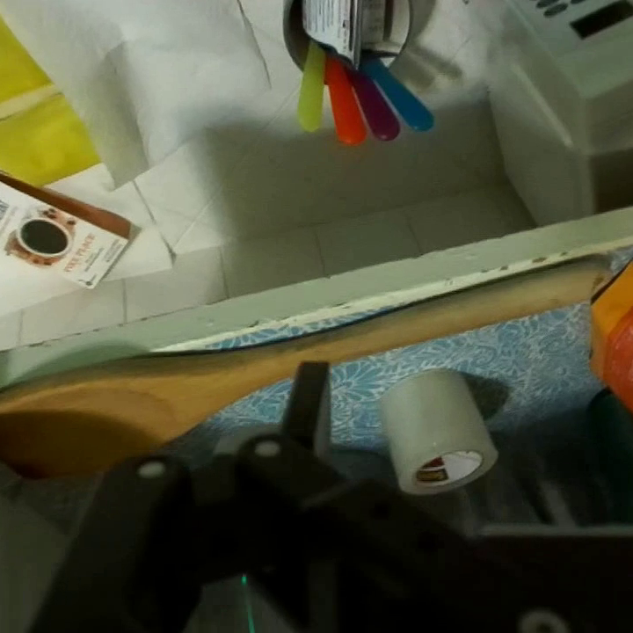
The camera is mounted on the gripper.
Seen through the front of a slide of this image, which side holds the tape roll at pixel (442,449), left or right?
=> Right.
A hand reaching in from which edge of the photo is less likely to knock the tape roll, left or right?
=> Left.
